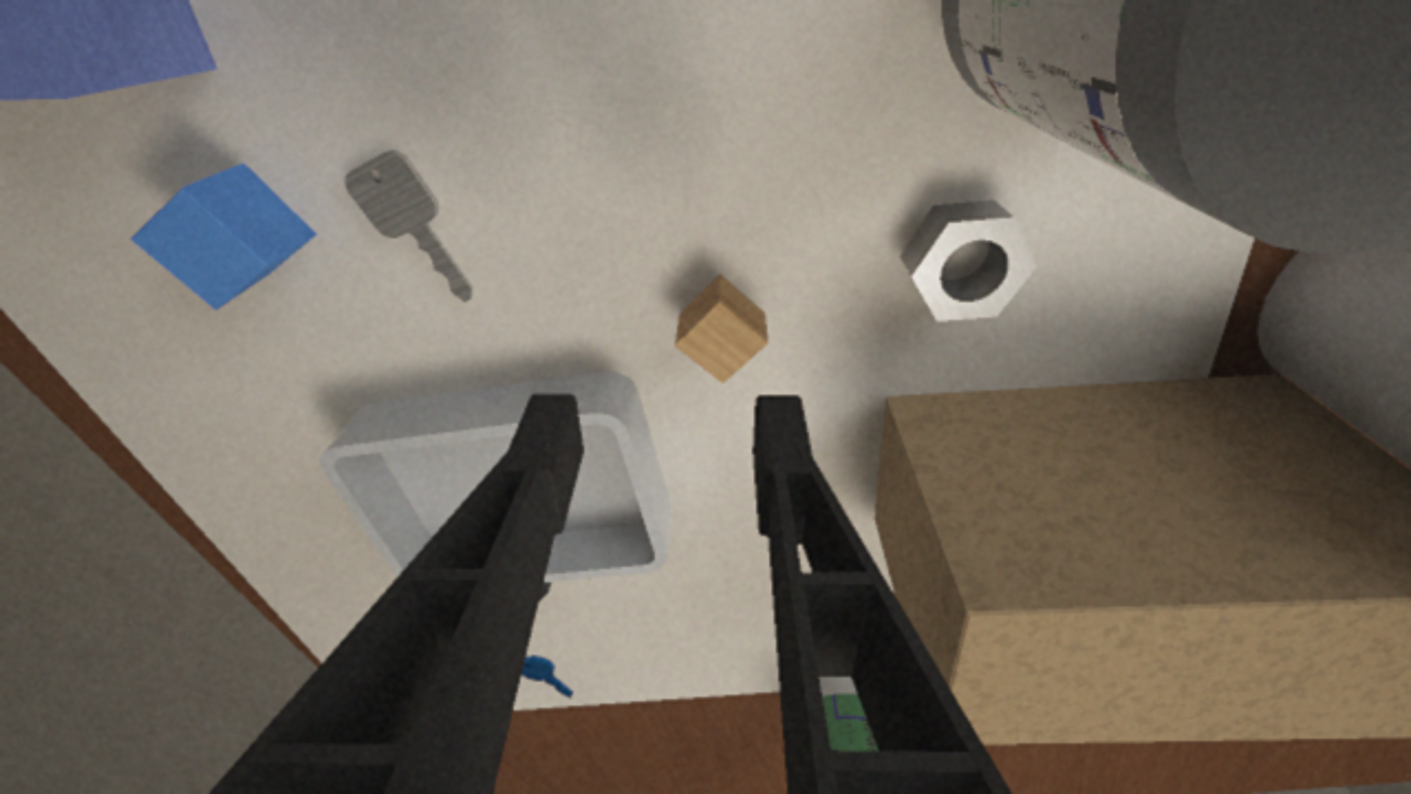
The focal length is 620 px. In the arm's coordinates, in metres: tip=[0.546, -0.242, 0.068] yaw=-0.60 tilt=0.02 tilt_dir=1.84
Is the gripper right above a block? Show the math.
Block: pixel (722, 329)
Spot straight below the gripper: (687, 264)
Error right in the image ≈ 0.011 m
Error up in the image ≈ -0.013 m
Image right, in the arm's axes = (cos(yaw), sin(yaw)) = (cos(-0.60), sin(-0.60)) = (0.825, -0.565)
Image up, in the arm's axes = (-sin(yaw), cos(yaw)) = (0.565, 0.825)
Move = error right × image right + error up × image up = 0.011 × (0.825, -0.565) + (-0.013) × (0.565, 0.825) = (0.002, -0.017) m
New position = tip + move = (0.546, -0.242) + (0.002, -0.017) = (0.548, -0.259) m
Distance to move = √(0.002² + (-0.017)²) = 0.017 m
Lined up (within 0.02 m)? 0.017 < 0.02, so yes
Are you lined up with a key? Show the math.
Key: pixel (404, 210)
Spot straight below the gripper: (687, 264)
Error right in the image ≈ -0.090 m
Error up in the image ≈ 0.018 m
Image right, in the arm's axes = (cos(yaw), sin(yaw)) = (cos(-0.60), sin(-0.60)) = (0.825, -0.565)
Image up, in the arm's axes = (-sin(yaw), cos(yaw)) = (0.565, 0.825)
Move = error right × image right + error up × image up = -0.090 × (0.825, -0.565) + 0.018 × (0.565, 0.825) = (-0.064, 0.066) m
New position = tip + move = (0.546, -0.242) + (-0.064, 0.066) = (0.482, -0.176) m
Distance to move = √((-0.064)² + 0.066²) = 0.092 m
Lined up (within 0.02 m)? 0.092 ≥ 0.02, so no
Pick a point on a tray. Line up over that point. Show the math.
Tray: pixel (446, 473)
Spot straight below the gripper: (687, 264)
Error right in the image ≈ -0.103 m
Error up in the image ≈ -0.094 m
Image right, in the arm's axes = (cos(yaw), sin(yaw)) = (cos(-0.60), sin(-0.60)) = (0.825, -0.565)
Image up, in the arm's axes = (-sin(yaw), cos(yaw)) = (0.565, 0.825)
Move = error right × image right + error up × image up = -0.103 × (0.825, -0.565) + (-0.094) × (0.565, 0.825) = (-0.138, -0.019) m
New position = tip + move = (0.546, -0.242) + (-0.138, -0.019) = (0.408, -0.261) m
Distance to move = √((-0.138)² + (-0.019)²) = 0.139 m
Lined up already (within 0.02 m)? 0.139 ≥ 0.02, so no
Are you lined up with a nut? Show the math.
Nut: pixel (979, 283)
Spot straight below the gripper: (687, 264)
Error right in the image ≈ 0.095 m
Error up in the image ≈ -0.002 m
Image right, in the arm's axes = (cos(yaw), sin(yaw)) = (cos(-0.60), sin(-0.60)) = (0.825, -0.565)
Image up, in the arm's axes = (-sin(yaw), cos(yaw)) = (0.565, 0.825)
Move = error right × image right + error up × image up = 0.095 × (0.825, -0.565) + (-0.002) × (0.565, 0.825) = (0.077, -0.055) m
New position = tip + move = (0.546, -0.242) + (0.077, -0.055) = (0.623, -0.297) m
Distance to move = √(0.077² + (-0.055)²) = 0.095 m
Lined up (within 0.02 m)? 0.095 ≥ 0.02, so no
